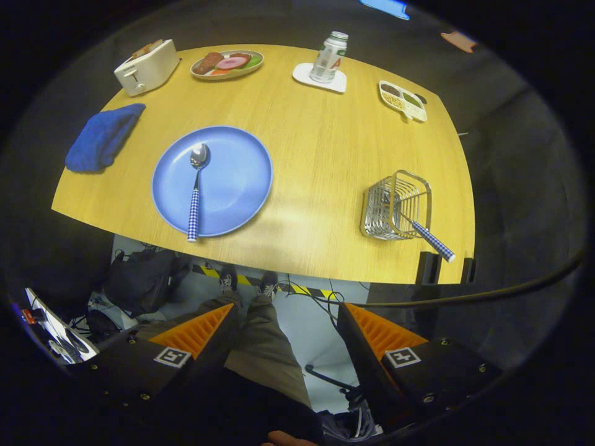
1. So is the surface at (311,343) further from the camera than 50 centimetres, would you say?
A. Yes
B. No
A. Yes
